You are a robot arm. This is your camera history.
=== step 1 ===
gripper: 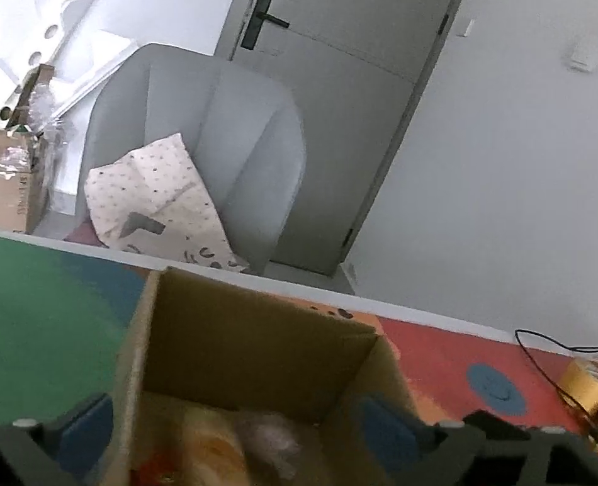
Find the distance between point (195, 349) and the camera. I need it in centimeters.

28.8 centimetres

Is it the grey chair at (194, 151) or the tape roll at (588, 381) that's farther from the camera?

the grey chair

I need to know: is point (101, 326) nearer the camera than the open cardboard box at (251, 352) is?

no

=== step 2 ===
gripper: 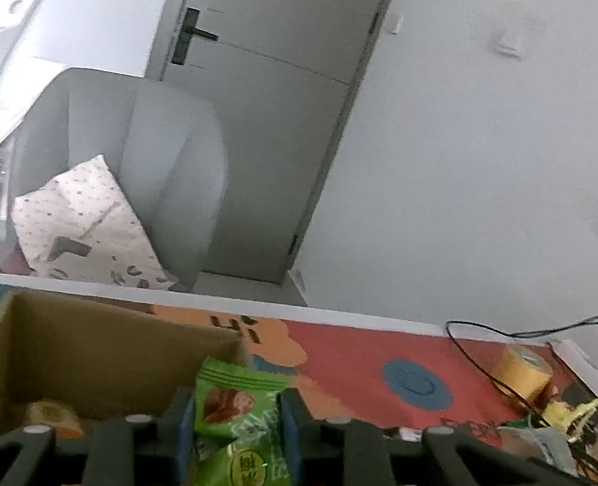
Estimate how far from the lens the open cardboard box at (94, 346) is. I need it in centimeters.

27.3 centimetres

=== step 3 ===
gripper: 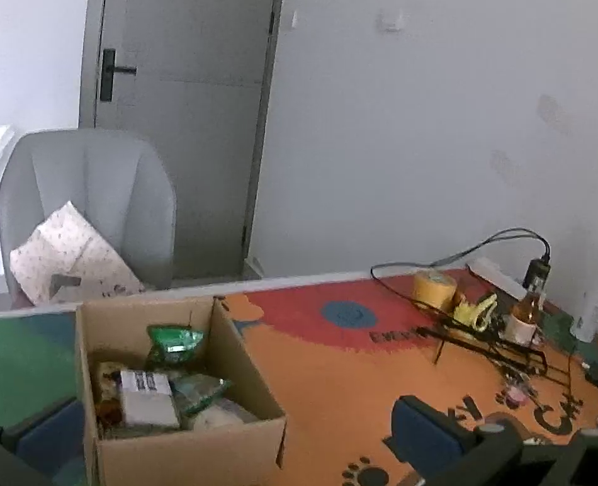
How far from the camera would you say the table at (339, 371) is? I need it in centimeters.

60.3 centimetres

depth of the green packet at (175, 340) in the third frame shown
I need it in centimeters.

48.1 centimetres

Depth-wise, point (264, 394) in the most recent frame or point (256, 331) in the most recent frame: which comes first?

point (264, 394) in the most recent frame

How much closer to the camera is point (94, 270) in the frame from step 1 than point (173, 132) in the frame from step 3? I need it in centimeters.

165.2 centimetres

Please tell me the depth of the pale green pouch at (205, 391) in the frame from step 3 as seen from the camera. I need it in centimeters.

42.4 centimetres

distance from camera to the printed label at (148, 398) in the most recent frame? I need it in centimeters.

38.8 centimetres

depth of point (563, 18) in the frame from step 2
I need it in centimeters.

102.1 centimetres

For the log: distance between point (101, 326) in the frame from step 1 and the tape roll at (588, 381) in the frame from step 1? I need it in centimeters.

61.1 centimetres

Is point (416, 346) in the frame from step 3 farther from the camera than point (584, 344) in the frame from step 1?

no

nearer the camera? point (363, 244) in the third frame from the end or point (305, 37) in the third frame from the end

point (305, 37) in the third frame from the end

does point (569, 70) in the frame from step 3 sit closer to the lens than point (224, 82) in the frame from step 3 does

yes

